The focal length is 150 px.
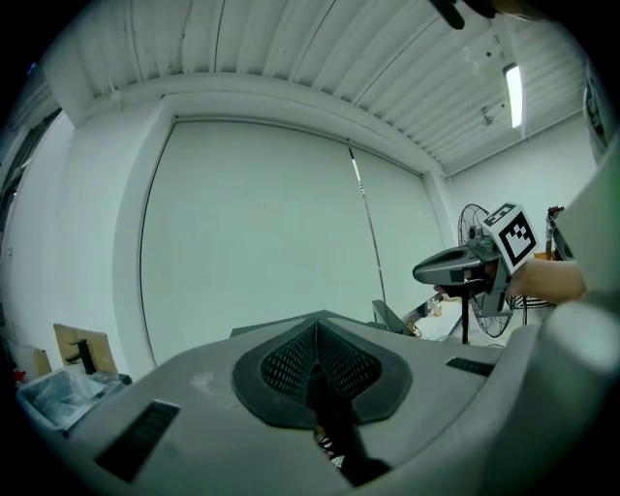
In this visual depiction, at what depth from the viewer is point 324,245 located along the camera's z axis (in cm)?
103.4

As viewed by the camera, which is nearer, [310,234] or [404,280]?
[310,234]

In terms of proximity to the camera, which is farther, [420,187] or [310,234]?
[420,187]

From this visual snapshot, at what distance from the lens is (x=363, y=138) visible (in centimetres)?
139.1

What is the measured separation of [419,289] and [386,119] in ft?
6.897

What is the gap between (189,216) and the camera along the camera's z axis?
0.706 m

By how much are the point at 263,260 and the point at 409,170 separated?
8.211 ft

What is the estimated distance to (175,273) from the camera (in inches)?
24.69

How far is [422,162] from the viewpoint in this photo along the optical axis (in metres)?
1.826

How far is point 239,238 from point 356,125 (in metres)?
1.583

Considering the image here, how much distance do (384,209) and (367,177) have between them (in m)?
0.382

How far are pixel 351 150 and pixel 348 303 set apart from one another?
1.540 meters

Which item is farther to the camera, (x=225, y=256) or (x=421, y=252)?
(x=421, y=252)

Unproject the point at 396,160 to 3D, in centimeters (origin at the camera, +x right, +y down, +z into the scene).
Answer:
(123.7, -126.7, 176.9)

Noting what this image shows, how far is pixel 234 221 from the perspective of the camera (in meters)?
0.817

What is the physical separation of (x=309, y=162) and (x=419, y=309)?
2071mm

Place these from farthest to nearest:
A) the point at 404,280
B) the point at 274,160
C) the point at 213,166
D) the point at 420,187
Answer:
the point at 420,187 > the point at 404,280 > the point at 274,160 > the point at 213,166

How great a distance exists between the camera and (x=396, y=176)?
1686mm

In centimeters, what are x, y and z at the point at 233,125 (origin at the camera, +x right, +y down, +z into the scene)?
(-64.0, -100.8, 91.6)

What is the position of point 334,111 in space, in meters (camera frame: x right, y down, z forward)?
(0.223, -1.306, 1.101)

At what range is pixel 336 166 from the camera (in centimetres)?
125.6

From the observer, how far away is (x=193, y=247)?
2.272 feet

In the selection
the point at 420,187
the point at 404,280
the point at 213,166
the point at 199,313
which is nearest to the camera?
the point at 199,313
